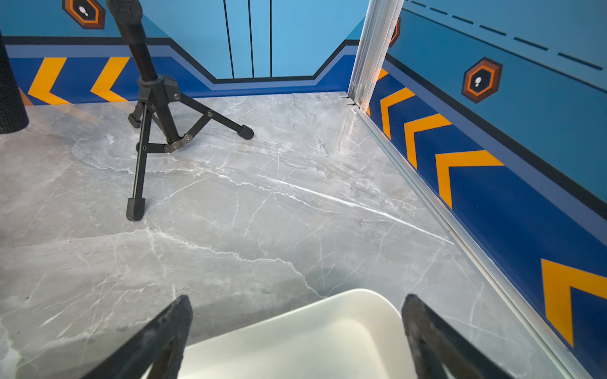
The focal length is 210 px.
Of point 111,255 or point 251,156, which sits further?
point 251,156

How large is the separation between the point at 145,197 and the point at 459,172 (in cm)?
40.8

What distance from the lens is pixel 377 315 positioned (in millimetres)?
154

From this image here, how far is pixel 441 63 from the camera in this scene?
0.308 m

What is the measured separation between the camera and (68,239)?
0.646ft

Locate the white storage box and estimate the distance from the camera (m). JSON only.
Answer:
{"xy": [295, 338], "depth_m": 0.160}

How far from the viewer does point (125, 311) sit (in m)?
0.165

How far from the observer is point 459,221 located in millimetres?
313

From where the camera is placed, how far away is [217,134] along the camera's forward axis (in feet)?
1.039

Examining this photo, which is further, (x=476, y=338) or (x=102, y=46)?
(x=102, y=46)

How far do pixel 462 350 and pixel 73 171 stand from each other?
0.367 meters

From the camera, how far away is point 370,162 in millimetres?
305

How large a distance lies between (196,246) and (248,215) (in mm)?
57

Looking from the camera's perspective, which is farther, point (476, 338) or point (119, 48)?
point (119, 48)

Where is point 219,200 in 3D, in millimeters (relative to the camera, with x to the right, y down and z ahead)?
(-88, 16, 241)

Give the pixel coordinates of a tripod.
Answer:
[157,124]

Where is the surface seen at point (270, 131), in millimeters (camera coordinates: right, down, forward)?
(-41, -79, 333)

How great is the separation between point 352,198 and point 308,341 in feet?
0.491

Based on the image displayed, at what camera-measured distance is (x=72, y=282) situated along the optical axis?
0.175 m
